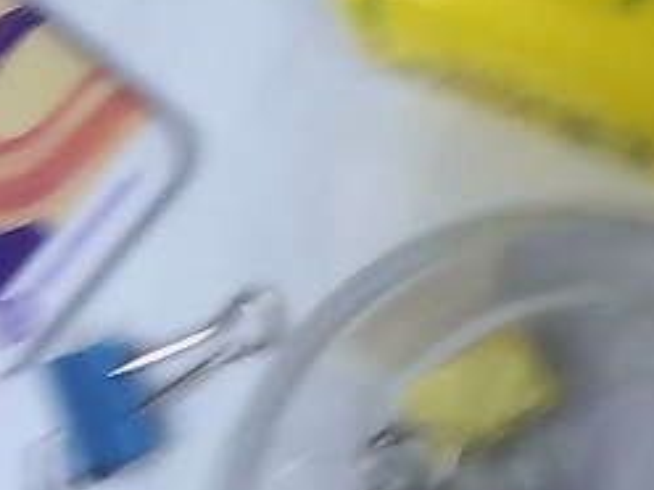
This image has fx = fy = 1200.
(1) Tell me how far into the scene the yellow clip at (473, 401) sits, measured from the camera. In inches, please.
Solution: 8.7 in
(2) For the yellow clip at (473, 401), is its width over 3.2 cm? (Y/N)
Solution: N
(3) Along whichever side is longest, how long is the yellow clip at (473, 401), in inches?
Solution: 1.0 in
